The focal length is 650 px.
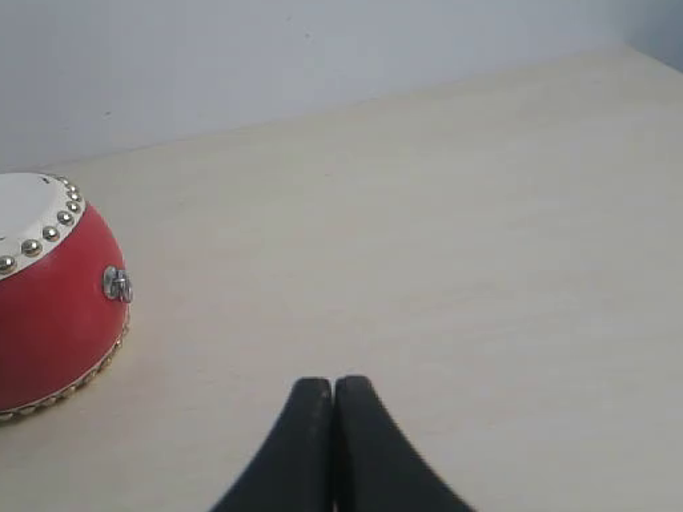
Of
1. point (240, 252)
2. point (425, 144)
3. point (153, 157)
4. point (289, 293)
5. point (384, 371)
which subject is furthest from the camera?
point (153, 157)

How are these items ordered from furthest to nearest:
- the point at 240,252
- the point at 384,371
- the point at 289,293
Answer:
1. the point at 240,252
2. the point at 289,293
3. the point at 384,371

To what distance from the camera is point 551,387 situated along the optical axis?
343 mm

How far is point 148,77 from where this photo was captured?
1.996 feet

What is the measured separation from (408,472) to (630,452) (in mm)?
261

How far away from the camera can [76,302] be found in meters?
0.355

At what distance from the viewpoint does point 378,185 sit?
1.748ft

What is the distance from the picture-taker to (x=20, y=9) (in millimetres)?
555

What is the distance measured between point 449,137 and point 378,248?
0.168 m

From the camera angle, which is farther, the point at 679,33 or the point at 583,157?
the point at 679,33

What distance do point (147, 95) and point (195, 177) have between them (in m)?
0.103

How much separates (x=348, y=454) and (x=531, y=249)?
0.368 metres

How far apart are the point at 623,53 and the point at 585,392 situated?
18.21 inches

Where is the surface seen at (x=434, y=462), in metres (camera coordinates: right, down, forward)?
(0.044, 0.098, 0.317)

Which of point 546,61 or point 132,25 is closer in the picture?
point 132,25

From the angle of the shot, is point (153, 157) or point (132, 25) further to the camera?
point (153, 157)

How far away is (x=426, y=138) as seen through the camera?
58.6cm

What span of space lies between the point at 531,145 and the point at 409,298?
0.212 meters

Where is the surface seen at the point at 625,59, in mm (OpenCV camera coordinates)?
(281, -195, 661)

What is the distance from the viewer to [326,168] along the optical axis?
1.861ft

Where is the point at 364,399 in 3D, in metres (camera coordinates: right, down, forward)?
(0.004, 0.023, 0.106)

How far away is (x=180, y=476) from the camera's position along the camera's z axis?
33.1cm

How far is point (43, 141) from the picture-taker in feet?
2.056
